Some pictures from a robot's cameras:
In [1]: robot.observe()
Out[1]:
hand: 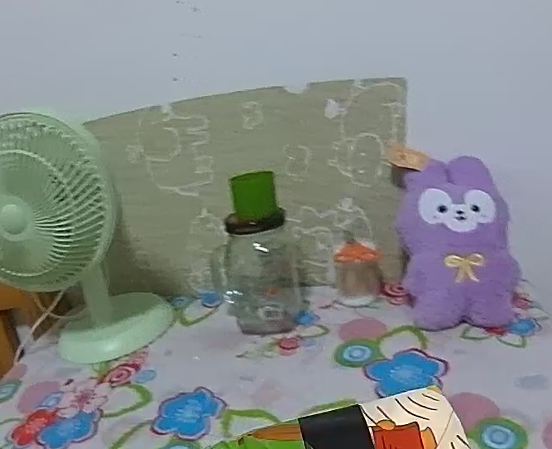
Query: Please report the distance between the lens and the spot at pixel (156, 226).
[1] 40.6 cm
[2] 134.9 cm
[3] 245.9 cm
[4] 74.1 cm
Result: [4]
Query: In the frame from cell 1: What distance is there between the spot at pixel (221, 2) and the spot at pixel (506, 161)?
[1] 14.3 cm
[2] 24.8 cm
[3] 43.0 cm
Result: [3]
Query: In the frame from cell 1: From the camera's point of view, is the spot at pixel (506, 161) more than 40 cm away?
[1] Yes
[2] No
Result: [1]
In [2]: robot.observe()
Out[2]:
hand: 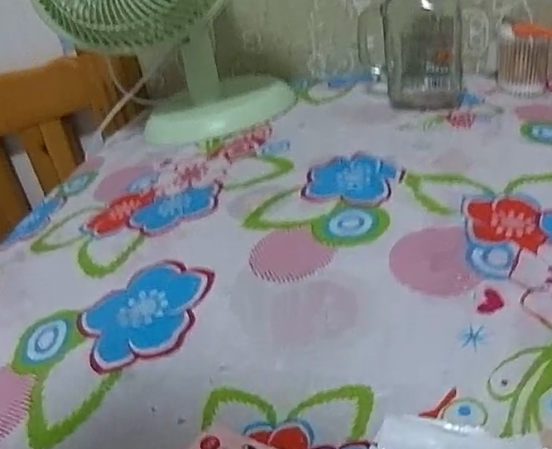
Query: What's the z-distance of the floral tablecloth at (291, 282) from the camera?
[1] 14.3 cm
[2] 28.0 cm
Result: [2]
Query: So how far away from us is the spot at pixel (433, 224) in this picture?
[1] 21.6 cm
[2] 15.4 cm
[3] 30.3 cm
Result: [3]
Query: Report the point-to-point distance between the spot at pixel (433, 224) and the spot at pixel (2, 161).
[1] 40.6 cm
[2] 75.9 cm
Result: [2]
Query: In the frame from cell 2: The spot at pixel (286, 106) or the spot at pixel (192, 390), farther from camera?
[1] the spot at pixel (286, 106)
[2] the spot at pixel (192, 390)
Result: [1]
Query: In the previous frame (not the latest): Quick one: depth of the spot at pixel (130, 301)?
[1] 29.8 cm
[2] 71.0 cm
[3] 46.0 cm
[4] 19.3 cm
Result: [2]
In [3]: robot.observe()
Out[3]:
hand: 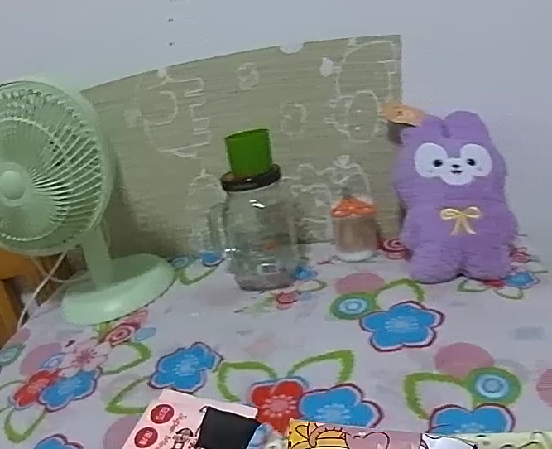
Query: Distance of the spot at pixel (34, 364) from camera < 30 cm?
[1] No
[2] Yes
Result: [1]
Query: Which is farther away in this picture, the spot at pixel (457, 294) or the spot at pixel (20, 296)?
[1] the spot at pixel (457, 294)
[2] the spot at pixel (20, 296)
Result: [2]
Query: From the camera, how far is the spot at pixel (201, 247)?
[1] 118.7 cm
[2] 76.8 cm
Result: [2]
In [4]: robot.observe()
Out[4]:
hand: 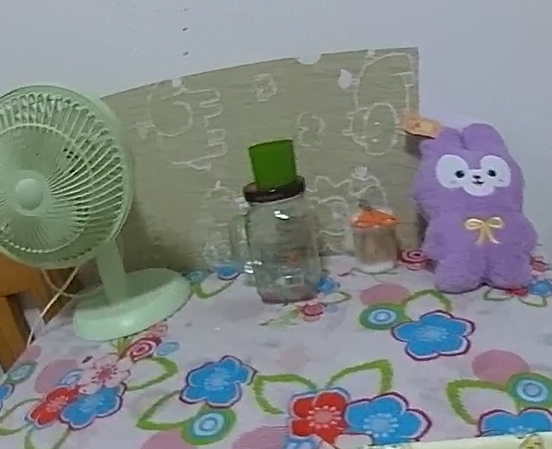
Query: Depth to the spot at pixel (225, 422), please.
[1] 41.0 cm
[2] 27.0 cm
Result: [1]
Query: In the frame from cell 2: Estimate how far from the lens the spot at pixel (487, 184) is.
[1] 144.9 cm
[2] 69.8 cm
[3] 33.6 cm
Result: [3]
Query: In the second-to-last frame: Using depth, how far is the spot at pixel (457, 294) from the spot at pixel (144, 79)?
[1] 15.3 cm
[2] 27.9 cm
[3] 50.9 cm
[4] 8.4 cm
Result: [3]
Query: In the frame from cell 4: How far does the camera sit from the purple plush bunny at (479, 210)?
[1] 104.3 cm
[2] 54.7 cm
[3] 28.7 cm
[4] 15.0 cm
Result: [2]
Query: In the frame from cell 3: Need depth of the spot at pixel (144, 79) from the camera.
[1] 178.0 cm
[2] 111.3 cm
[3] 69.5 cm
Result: [3]
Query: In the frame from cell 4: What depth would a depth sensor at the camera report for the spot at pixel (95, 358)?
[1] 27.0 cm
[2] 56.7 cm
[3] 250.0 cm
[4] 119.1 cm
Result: [2]
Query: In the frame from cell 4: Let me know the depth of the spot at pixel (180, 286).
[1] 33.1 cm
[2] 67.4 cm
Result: [2]
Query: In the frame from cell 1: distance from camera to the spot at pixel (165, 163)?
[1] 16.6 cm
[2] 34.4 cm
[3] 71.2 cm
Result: [3]
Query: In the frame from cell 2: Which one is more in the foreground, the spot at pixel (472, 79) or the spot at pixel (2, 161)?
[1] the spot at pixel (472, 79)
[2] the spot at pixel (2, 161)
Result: [1]
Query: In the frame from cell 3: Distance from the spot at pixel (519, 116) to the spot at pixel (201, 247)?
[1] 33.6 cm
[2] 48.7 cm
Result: [2]
